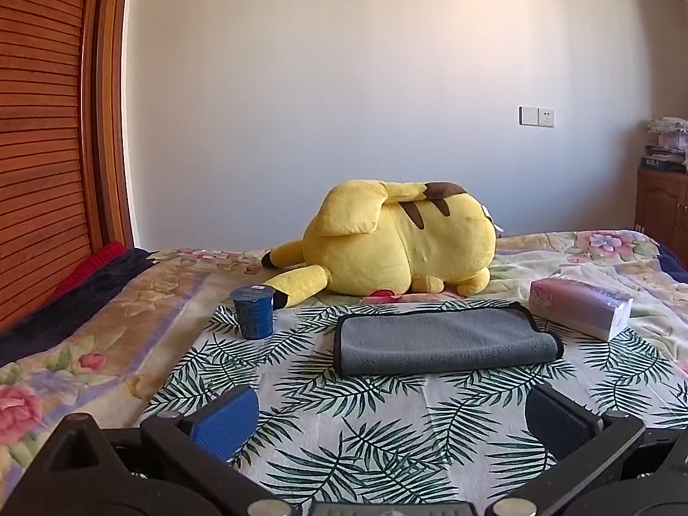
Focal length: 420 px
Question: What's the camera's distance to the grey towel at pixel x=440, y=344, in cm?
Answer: The depth is 53.7 centimeters.

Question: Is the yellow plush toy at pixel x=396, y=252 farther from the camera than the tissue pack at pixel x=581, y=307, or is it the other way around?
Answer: The yellow plush toy sits farther back.

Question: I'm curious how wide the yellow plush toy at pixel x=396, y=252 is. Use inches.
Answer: About 8.3 inches, judging by the image.

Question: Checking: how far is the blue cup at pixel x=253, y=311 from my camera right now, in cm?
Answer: Somewhere near 55.4 centimeters.

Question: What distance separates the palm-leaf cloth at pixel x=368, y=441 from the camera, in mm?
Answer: It's about 370 millimeters away.

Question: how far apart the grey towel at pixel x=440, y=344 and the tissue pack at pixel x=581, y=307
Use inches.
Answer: They're about 8.8 inches apart.

